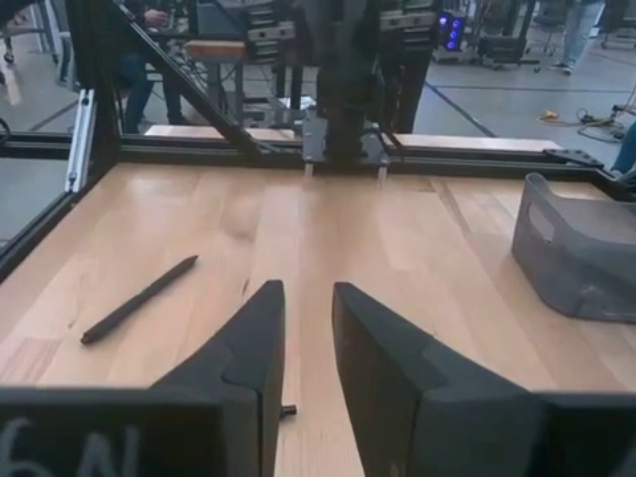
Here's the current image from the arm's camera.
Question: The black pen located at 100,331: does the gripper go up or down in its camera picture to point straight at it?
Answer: Down.

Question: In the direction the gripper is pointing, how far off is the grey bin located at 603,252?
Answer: Roughly 21.7 centimetres.

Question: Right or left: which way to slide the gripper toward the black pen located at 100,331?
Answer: Left.

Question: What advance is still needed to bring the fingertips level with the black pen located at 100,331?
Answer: Roughly 20.0 centimetres.

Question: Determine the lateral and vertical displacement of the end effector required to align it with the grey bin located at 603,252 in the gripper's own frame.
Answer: Right: 25.5 centimetres; down: 7.5 centimetres.

